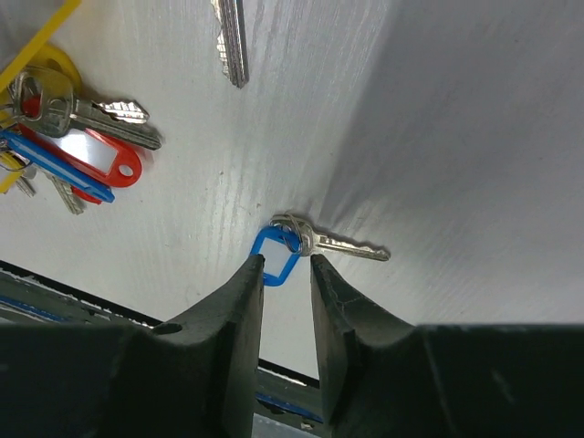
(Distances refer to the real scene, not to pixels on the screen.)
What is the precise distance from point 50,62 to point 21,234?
0.160 metres

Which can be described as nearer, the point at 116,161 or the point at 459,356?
the point at 459,356

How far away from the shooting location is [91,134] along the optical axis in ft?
0.450

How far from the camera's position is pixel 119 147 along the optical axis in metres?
0.140

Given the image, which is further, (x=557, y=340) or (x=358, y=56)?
(x=358, y=56)

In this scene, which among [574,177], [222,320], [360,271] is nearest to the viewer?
[222,320]

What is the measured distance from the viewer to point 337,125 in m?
0.115

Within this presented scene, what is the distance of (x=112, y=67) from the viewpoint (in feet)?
0.404

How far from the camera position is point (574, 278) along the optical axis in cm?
13.2

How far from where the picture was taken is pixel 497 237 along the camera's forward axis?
12.9 cm

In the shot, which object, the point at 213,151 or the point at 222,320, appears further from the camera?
the point at 213,151

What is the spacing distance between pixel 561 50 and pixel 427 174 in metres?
0.047

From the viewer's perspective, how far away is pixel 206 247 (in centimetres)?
18.5

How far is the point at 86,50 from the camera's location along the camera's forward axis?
0.121m

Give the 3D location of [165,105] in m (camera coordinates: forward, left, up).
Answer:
(0.128, 0.046, 0.042)

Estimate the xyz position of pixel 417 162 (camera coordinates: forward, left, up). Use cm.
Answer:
(11.7, -4.1, 1.9)

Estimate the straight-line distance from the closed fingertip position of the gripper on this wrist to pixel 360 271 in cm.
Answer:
3.7

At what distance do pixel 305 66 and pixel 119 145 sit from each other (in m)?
0.082

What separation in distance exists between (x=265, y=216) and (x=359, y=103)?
6.7 cm

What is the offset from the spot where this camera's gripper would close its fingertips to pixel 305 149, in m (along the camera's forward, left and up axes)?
(-0.024, -0.006, 0.042)

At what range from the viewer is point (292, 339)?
0.233 m

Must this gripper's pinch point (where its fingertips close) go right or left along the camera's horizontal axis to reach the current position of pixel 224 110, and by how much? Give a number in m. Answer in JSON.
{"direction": "left", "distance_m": 0.022}

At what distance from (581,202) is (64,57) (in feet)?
0.586

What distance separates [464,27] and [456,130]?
2.8 centimetres

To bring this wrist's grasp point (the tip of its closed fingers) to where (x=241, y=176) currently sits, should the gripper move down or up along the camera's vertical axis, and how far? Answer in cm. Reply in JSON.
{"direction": "up", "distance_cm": 3.4}

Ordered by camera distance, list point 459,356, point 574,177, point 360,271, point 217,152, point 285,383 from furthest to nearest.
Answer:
point 285,383 > point 360,271 > point 217,152 > point 574,177 > point 459,356

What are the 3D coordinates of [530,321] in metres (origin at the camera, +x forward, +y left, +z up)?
(0.156, -0.106, -0.045)
